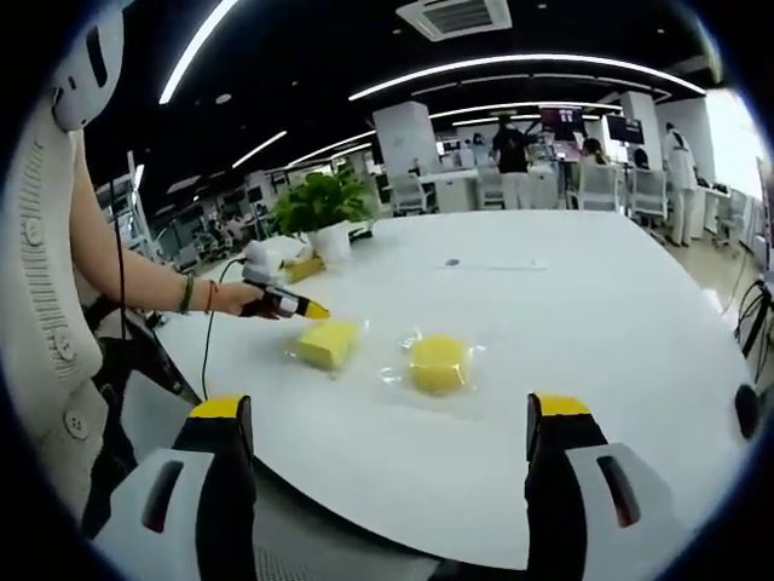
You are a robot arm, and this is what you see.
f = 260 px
From one position equally far from both, which of the plant or the yellow silicone block at (439, 356) would only fit entirely in the frame at a wider zoom? The plant
If the yellow silicone block at (439, 356) were tagged 'large' and the plant tagged 'small', would the tags be wrong? Yes
If a function returns true when its first argument is farther from the camera, does `check(the plant, the yellow silicone block at (439, 356))` return true? Yes
With y growing downward, would a filter keeping objects whose y is smaller than the y of the plant keep the yellow silicone block at (439, 356)? No
